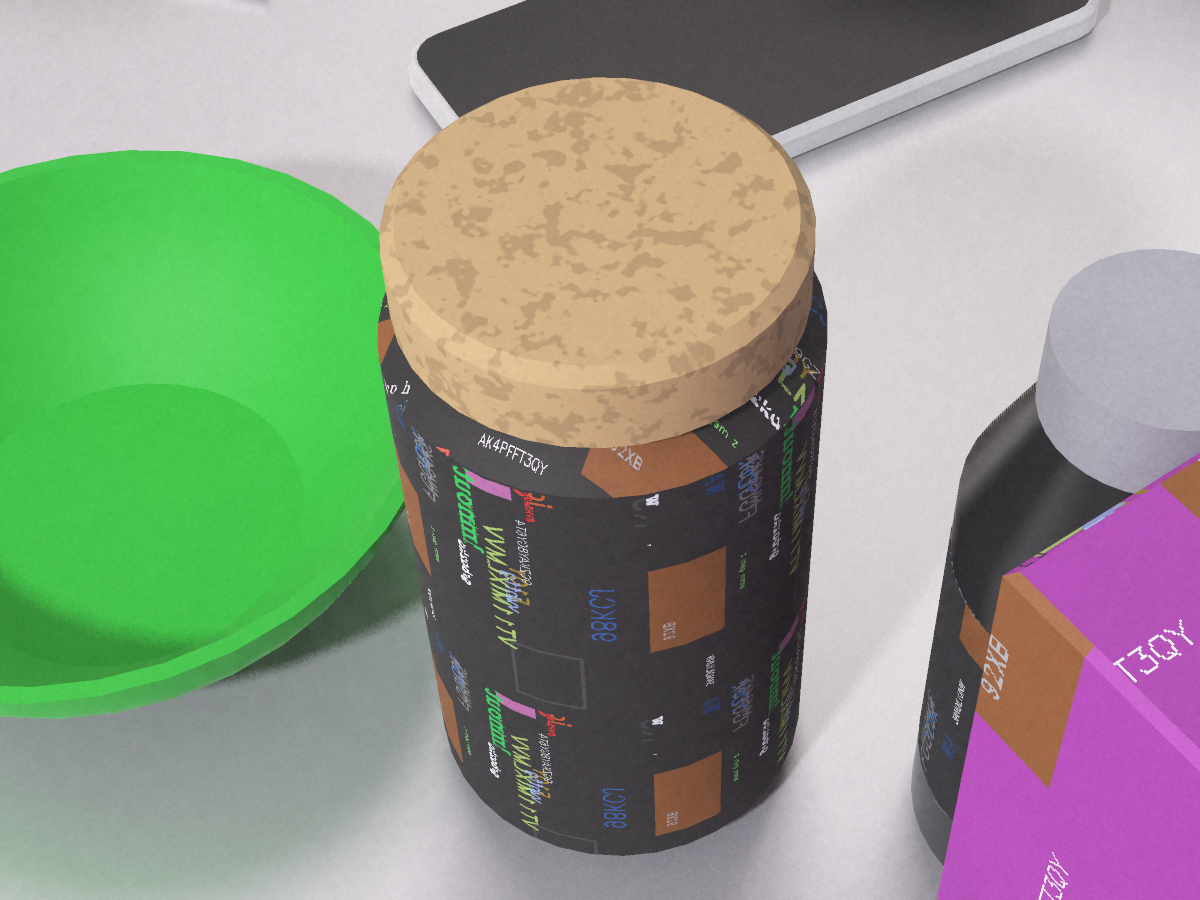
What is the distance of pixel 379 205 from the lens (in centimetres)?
43.2

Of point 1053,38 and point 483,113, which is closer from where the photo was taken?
point 483,113

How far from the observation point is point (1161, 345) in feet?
0.822

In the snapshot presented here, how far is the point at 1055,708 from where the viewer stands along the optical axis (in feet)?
0.501

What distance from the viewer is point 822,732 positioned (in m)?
0.348

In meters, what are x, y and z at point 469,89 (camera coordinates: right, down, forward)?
(-0.028, -0.078, 0.442)

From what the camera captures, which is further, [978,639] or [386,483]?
[386,483]

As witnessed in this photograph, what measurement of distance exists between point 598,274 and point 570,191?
1.5 centimetres

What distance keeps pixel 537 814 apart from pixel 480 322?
0.347 feet

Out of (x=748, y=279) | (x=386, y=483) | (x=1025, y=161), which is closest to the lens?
(x=748, y=279)

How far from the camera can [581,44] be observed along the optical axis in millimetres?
450

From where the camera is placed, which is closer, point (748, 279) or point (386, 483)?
point (748, 279)

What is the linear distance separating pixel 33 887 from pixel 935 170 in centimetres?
23.1

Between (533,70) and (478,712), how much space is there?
18.2 centimetres

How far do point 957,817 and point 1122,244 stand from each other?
262mm

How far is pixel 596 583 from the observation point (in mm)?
270

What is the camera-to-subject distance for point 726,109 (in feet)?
0.886

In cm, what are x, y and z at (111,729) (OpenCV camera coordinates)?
(-8.4, 4.8, 35.3)

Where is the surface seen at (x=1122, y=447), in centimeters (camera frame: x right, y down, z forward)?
(6.3, 0.0, 24.8)

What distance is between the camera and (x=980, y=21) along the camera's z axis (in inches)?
17.72

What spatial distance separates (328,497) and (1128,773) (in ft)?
0.795

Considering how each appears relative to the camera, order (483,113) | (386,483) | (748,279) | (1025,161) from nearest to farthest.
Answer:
(748,279)
(483,113)
(386,483)
(1025,161)

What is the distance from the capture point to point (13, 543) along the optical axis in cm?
37.4
